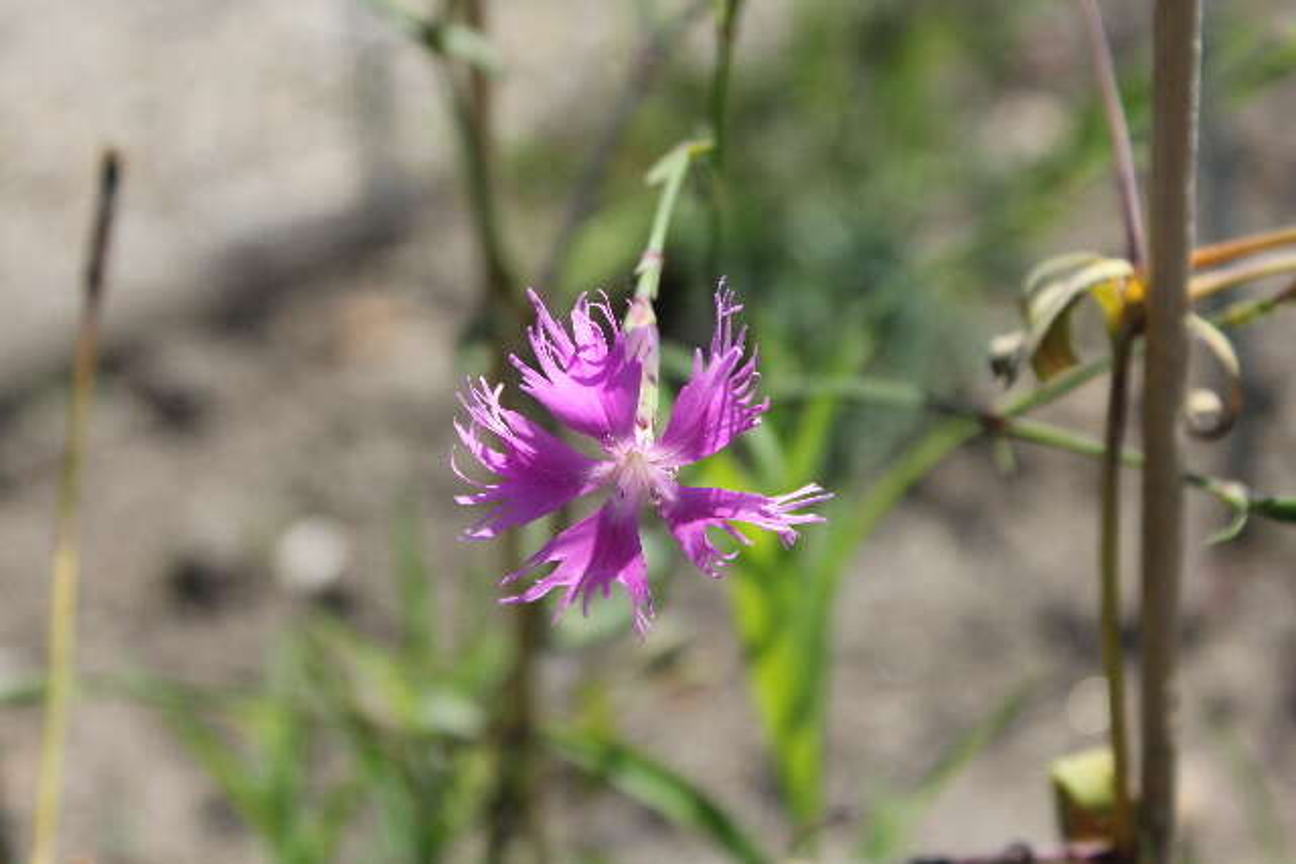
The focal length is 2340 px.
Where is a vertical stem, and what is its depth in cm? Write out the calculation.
Location: (1112, 581)
Opposite edges: (1116, 334), (1116, 844)
Size in the image = 844 - 334 = 510 px
Real size ~ 5.3 cm
Distance from the camera = focal length * real size / size in the image = 2340 * 5.3 / 510 = 24.3 cm
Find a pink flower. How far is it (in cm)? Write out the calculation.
Location: (626, 454)
Opposite edges: (452, 458), (829, 494)
Size in the image = sqrt((829 - 452)**2 + (494 - 458)**2) = 379 px
Real size ~ 3.4 cm
Distance from the camera = focal length * real size / size in the image = 2340 * 3.4 / 379 = 21.0 cm
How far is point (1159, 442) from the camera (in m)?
0.238
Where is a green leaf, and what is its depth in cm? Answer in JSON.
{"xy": [1086, 794], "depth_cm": 26.2}
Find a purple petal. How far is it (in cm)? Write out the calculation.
Location: (715, 393)
Opposite edges: (689, 462), (740, 306)
Size in the image = sqrt((740 - 689)**2 + (462 - 306)**2) = 164 px
Real size ~ 1.5 cm
Distance from the camera = focal length * real size / size in the image = 2340 * 1.5 / 164 = 21.4 cm
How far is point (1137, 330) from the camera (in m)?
0.237
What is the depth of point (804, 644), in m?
0.332
